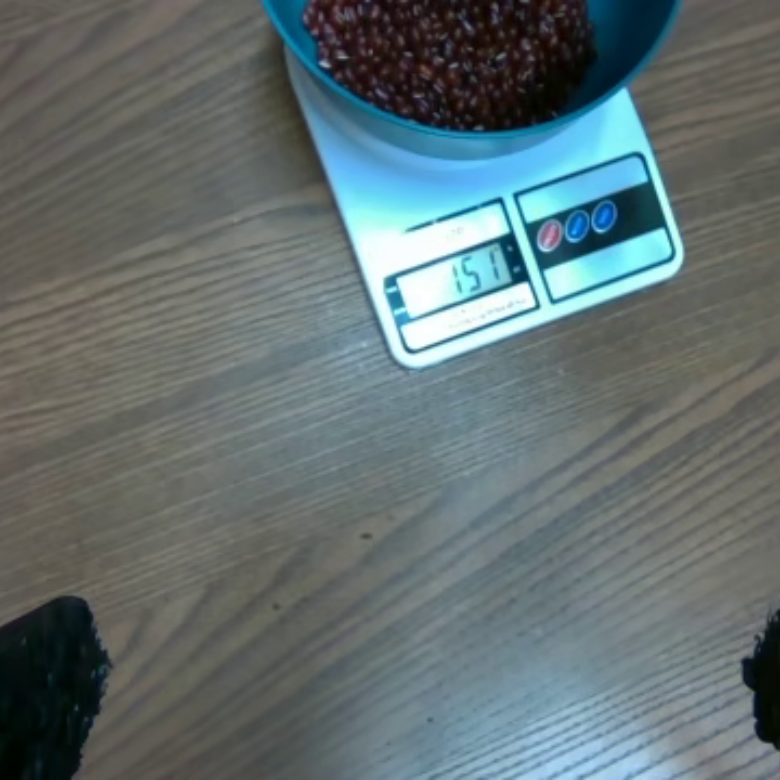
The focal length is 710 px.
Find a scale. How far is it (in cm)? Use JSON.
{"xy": [501, 241], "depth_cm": 33.5}
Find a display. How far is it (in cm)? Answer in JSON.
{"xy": [464, 278], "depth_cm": 33.4}
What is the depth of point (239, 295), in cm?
34.2
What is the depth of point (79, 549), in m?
0.33
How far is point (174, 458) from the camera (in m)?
0.33
